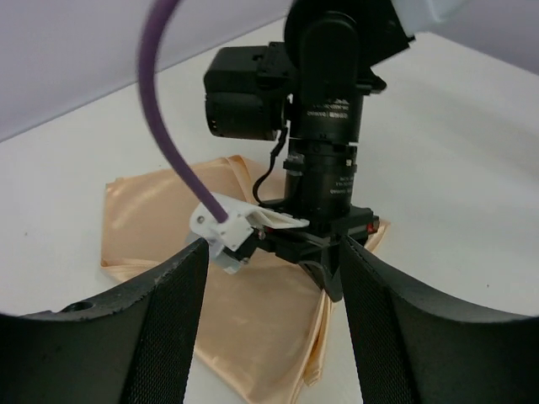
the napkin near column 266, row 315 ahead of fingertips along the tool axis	4 cm
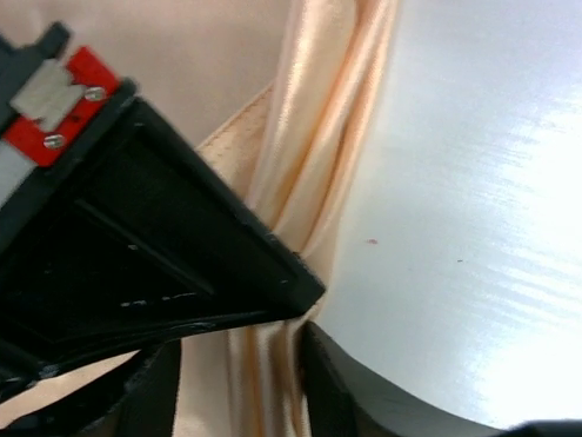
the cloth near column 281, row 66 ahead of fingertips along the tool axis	6 cm
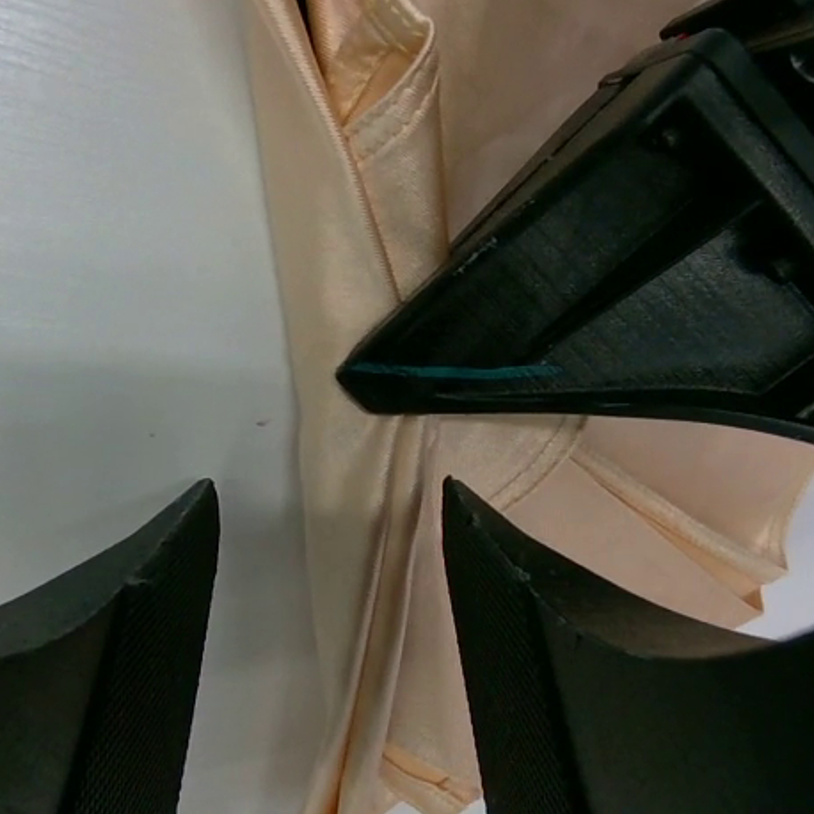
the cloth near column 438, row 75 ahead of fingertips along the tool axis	7 cm
